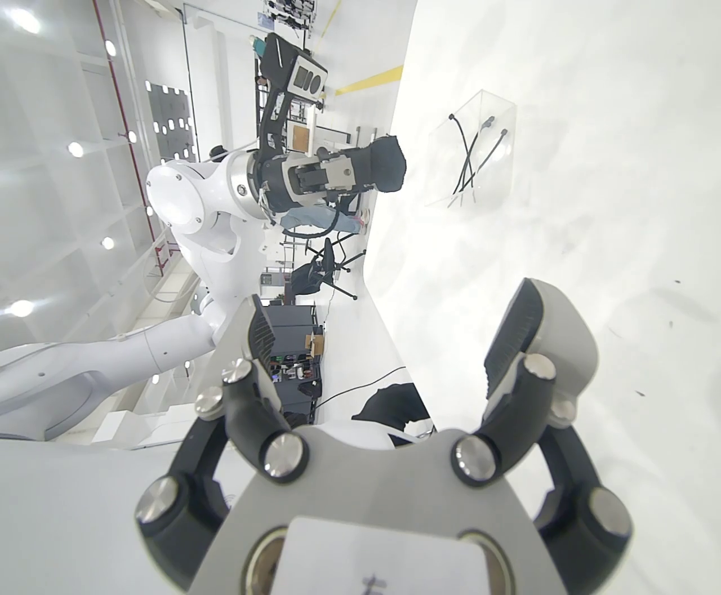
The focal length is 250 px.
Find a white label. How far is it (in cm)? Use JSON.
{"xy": [326, 556], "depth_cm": 4.2}
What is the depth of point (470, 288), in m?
0.290
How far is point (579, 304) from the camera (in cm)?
18.5
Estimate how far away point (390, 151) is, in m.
0.220
